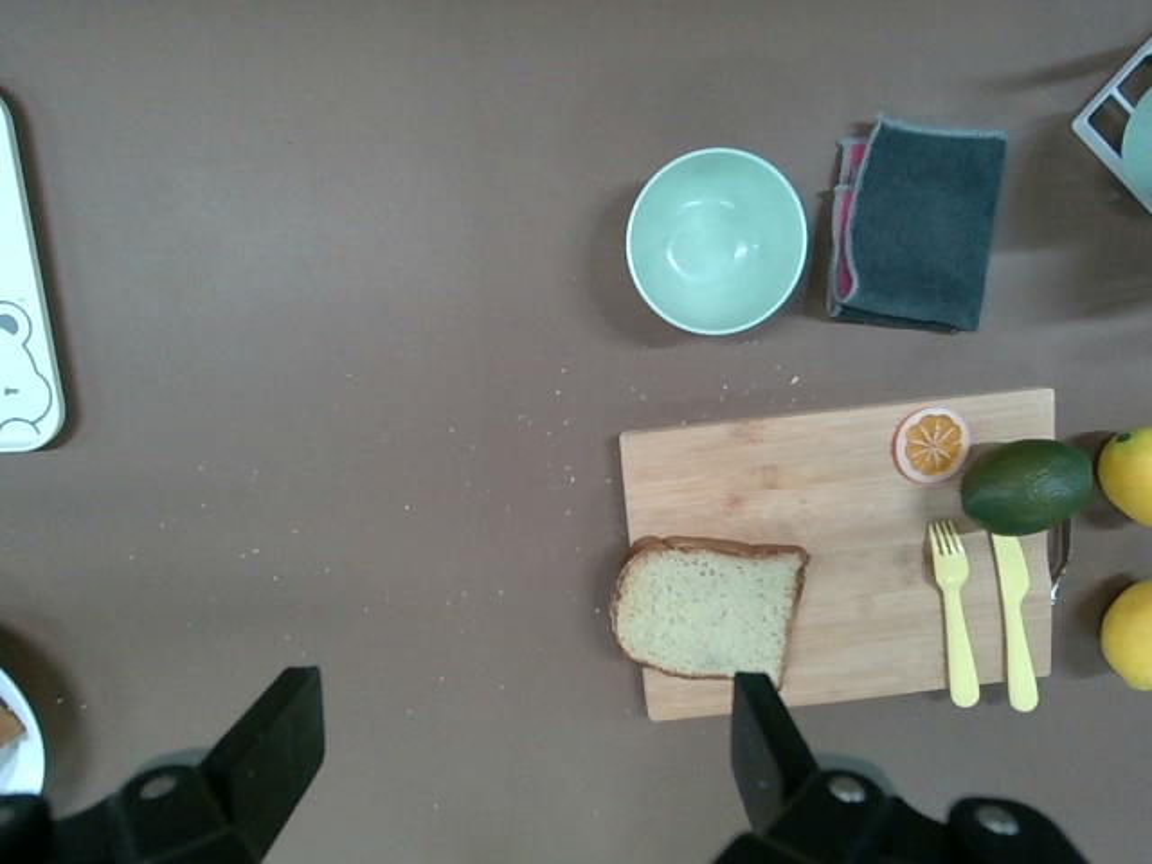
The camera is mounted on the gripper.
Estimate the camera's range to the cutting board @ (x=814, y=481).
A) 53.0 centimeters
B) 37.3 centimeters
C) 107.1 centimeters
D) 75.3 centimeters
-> A
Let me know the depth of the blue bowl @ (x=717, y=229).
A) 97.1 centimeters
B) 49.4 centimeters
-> B
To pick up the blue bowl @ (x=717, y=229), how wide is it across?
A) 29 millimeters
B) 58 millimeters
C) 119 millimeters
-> C
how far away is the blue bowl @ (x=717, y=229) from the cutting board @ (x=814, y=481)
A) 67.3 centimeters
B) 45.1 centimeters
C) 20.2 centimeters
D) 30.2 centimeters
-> C
